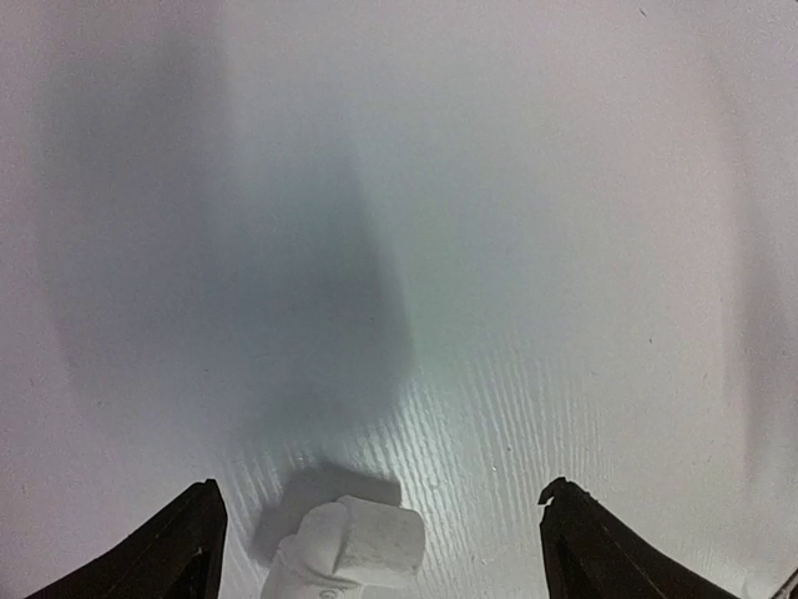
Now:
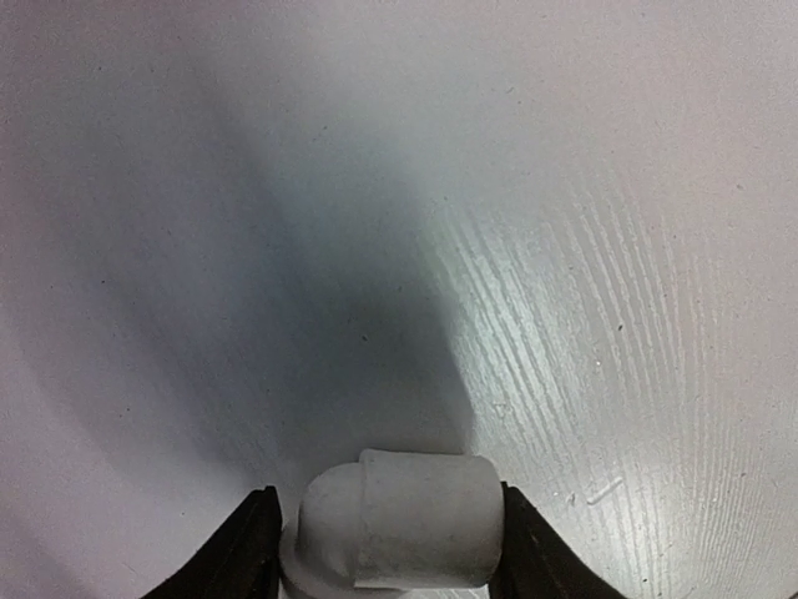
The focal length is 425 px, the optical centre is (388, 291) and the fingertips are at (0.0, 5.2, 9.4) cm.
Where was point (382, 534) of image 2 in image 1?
[359, 538]
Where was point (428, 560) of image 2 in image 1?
[384, 558]
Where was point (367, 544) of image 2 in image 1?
[351, 542]
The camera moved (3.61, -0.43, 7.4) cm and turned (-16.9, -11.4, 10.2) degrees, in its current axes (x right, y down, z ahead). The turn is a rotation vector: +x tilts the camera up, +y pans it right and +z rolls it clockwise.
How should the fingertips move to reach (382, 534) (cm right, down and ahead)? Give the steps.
Match in image 1: (359, 538)
Lens distortion: too large to triangulate
Depth ~ 7.5 cm
Right of the camera ~ -0.1 cm
Down from the camera ~ 4.8 cm
Offset = (right, down, depth) - fingertips = (-0.1, 4.8, 7.5) - (0.0, 5.2, 9.4) = (-0.1, -0.4, -1.9) cm
If I closed now, would that point be between the fingertips? maybe
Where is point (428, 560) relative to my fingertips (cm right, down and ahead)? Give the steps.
Match in image 1: (384, 558)
Lens distortion: too large to triangulate
Depth ~ 7.4 cm
Right of the camera ~ 0.8 cm
Down from the camera ~ 5.5 cm
Offset = (right, down, depth) - fingertips = (0.8, 5.5, 7.4) - (0.0, 5.2, 9.4) = (0.8, 0.3, -2.0) cm
If I closed now, would that point be between the fingertips? yes
